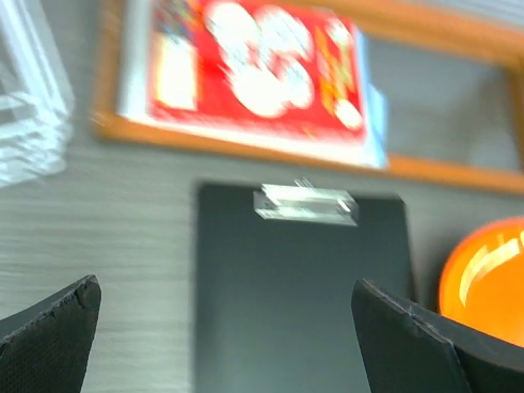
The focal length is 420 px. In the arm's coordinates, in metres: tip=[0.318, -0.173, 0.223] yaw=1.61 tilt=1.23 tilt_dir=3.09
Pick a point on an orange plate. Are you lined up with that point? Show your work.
Orange plate: at (510, 279)
Where the gripper would land if lowered vertically: (170, 343)
Error right in the picture ~ 0.329 m
Error up in the picture ~ 0.068 m
Picture right, in the arm's axes = (cos(yaw), sin(yaw)) = (cos(1.61), sin(1.61)) = (-0.039, 0.999)
Picture up, in the arm's axes = (-sin(yaw), cos(yaw)) = (-0.999, -0.039)
Move = error right * picture right + error up * picture up = 0.329 * (-0.039, 0.999) + 0.068 * (-0.999, -0.039) = (-0.081, 0.326) m
Goal = tip + move = (0.318, -0.173) + (-0.081, 0.326) = (0.237, 0.153) m
Distance to move = sqrt((-0.081)**2 + 0.326**2) = 0.336 m
Lined up (within 0.02 m)? 0.336 >= 0.02, so no
